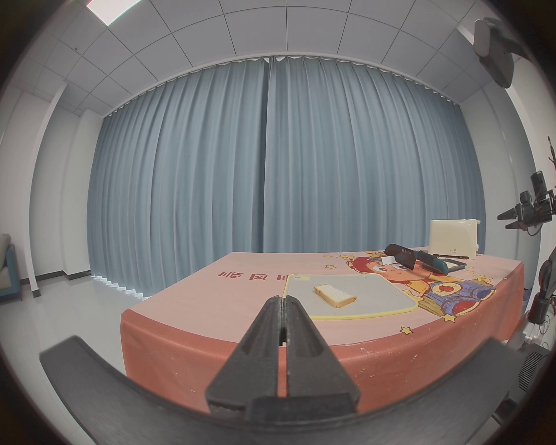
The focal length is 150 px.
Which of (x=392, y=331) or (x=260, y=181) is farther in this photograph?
(x=260, y=181)

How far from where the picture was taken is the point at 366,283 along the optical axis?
0.319 m

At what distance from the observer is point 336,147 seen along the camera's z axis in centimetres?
118.9

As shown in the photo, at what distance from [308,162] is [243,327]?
1.260 m

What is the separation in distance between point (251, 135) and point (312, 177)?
0.652 m

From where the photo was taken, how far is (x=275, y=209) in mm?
1224

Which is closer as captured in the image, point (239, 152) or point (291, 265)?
point (291, 265)

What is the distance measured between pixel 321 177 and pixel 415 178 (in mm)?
1014

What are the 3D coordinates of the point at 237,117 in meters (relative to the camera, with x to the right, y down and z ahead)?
(-0.384, -0.986, 1.218)

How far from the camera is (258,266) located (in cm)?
50.5

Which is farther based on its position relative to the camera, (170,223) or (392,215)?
(170,223)

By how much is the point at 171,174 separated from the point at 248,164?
81.4 cm

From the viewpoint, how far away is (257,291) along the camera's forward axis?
313 mm

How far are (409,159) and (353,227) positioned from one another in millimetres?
971

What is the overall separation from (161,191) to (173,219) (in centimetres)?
34.4

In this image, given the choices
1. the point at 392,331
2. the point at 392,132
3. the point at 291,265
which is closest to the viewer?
the point at 392,331

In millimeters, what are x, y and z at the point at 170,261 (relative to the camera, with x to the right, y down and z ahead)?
(-1096, 392, 1305)

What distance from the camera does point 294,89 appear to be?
121.7 cm

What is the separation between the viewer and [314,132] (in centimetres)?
120.1

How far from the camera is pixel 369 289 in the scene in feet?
0.928

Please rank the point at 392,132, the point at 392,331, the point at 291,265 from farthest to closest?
the point at 392,132 > the point at 291,265 > the point at 392,331

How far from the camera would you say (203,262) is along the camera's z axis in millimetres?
1294

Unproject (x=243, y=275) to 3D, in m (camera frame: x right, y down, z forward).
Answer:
(-0.100, 0.151, 0.409)
